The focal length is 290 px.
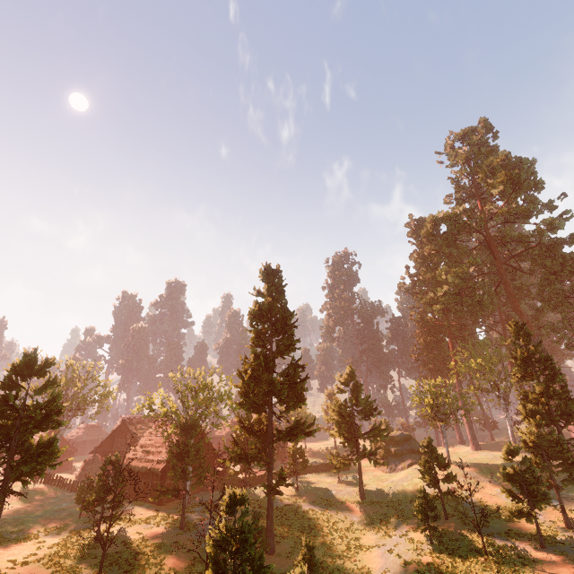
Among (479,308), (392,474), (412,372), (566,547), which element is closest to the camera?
(566,547)

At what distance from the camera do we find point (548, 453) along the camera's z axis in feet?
78.0

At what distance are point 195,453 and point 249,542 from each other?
16164mm

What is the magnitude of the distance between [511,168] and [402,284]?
25.8 m

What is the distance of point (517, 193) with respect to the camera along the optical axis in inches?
1816

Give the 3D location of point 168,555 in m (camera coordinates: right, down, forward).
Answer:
(-8.57, 19.38, 20.70)

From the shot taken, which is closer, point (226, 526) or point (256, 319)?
point (226, 526)

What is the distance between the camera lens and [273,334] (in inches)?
1116

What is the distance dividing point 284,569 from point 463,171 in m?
59.6

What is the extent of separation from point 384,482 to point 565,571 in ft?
71.5

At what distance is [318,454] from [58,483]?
40670 millimetres

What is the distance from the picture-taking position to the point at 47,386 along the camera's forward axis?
18.3m

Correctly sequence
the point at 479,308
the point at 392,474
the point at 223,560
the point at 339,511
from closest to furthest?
the point at 223,560
the point at 339,511
the point at 392,474
the point at 479,308

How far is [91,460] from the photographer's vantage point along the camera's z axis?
137 feet

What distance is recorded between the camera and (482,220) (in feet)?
157

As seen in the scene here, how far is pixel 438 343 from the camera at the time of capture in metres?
57.8

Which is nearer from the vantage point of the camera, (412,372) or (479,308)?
(479,308)

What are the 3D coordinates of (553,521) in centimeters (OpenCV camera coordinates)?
(2138, 1880, 2300)

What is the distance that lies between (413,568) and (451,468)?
19047 mm

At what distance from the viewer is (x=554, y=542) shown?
19.8m

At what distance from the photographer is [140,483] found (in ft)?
120

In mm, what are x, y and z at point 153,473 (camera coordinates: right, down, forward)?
(-15082, 21074, 32500)

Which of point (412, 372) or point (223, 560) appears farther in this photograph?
point (412, 372)
